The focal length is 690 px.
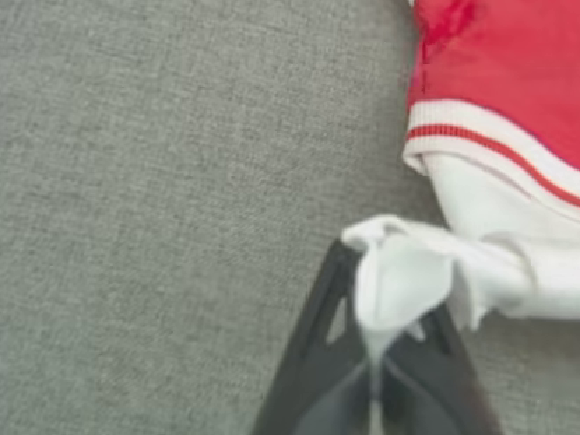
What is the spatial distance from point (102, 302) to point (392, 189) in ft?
0.253

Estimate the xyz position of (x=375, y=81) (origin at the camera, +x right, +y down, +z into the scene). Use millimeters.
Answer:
(24, -39, 190)

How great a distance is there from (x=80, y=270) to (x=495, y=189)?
10.1 cm

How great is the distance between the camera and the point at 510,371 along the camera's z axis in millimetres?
166

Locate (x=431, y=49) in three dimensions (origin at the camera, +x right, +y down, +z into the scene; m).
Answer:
(0.041, -0.049, 0.193)

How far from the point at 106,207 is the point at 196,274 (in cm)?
2.7

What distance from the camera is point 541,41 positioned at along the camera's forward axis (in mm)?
198

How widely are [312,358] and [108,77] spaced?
0.409ft

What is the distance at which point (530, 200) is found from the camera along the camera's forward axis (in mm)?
165

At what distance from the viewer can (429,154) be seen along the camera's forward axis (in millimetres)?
166

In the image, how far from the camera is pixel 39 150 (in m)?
0.172

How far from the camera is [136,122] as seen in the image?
17.7 cm

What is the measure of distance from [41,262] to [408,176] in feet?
0.307

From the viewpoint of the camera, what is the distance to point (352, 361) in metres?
0.078

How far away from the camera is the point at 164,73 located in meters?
0.184

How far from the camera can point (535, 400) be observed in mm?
164

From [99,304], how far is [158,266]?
0.016m

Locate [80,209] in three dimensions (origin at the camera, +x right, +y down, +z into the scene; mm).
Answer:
(-50, -2, 168)
